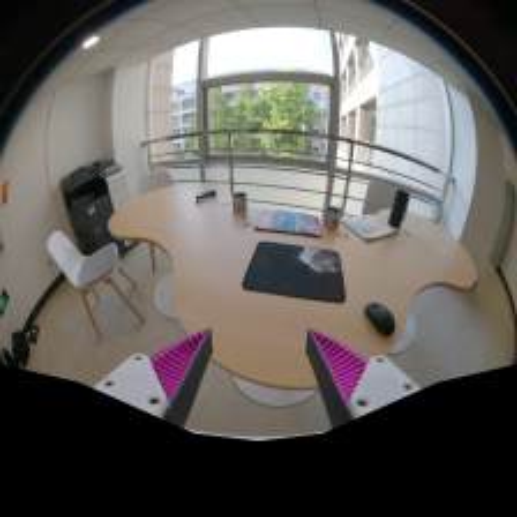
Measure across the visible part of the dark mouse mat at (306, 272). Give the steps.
Physical size ~ 30.6 cm
Edge pixels: (247, 265), (343, 277)
Size in the image = sqrt((343 - 247)**2 + (277 - 265)**2) = 97 px
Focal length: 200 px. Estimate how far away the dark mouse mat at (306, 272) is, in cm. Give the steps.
Depth = focal length * physical size / size in the image = 200 * 30.6 / 97 = 63.1 cm
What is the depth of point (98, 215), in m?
1.415
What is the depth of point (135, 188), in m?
2.242
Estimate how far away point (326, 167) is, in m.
1.943
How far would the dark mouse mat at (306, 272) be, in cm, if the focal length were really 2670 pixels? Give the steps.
Depth = focal length * physical size / size in the image = 2670 * 30.6 / 97 = 842.3 cm
